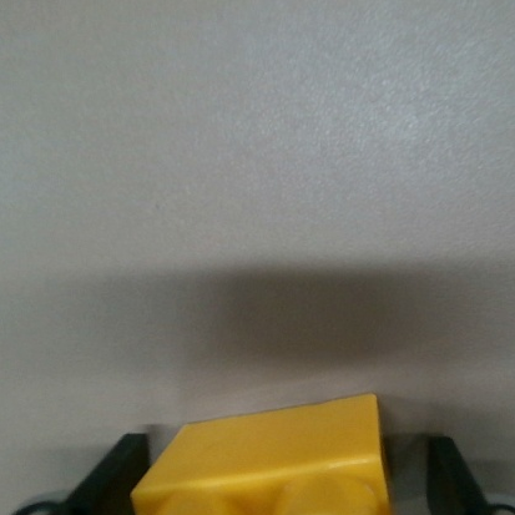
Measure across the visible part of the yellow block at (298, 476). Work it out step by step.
Physical size ~ 6.3 cm
Edges: (145, 476), (384, 476)
Size in the image = 384 - 145 = 239 px
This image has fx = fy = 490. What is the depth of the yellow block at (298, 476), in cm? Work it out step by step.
Distance from the camera = focal length * physical size / size in the image = 490 * 6.3 / 239 = 12.9 cm
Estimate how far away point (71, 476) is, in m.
0.157
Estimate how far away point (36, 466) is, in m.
0.157
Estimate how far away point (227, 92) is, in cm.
13.8
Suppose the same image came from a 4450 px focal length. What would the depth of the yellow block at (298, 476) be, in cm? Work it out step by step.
Distance from the camera = focal length * physical size / size in the image = 4450 * 6.3 / 239 = 117.3 cm
